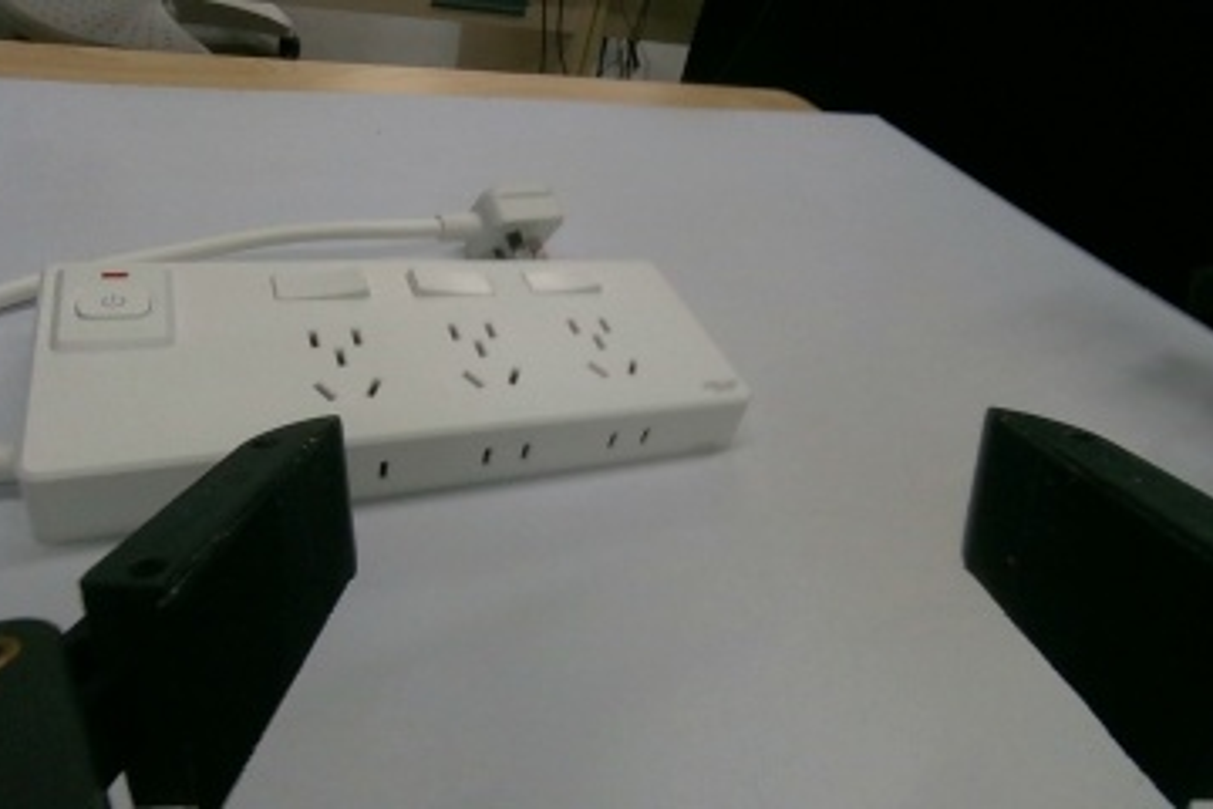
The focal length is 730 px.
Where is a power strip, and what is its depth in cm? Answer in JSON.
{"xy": [496, 369], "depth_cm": 23.4}
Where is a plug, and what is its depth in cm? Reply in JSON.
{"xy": [517, 210], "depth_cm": 29.6}
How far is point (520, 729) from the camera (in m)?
0.18
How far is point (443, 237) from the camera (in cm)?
29.3
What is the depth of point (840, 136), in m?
0.59
